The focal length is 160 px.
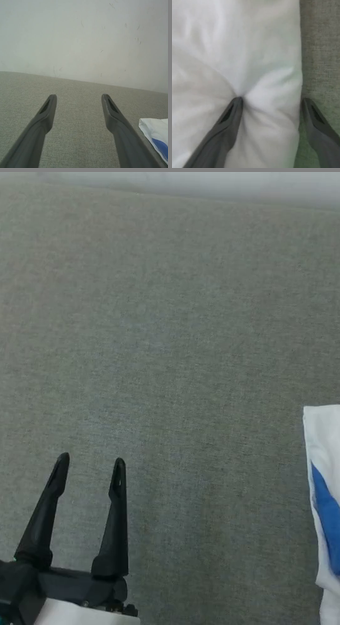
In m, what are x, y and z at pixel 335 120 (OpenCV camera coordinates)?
(0.049, 0.023, 0.093)

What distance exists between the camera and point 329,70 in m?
0.095

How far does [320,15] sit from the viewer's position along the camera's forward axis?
9.7 cm

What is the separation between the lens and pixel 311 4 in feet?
0.325

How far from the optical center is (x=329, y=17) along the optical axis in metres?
0.095

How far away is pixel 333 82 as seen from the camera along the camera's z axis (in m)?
0.094

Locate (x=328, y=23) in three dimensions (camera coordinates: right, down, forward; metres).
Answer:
(0.047, -0.039, 0.095)

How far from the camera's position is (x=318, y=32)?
98 millimetres

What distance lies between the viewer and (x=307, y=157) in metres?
0.104

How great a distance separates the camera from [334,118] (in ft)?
0.305

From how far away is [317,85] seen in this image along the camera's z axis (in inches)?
3.85
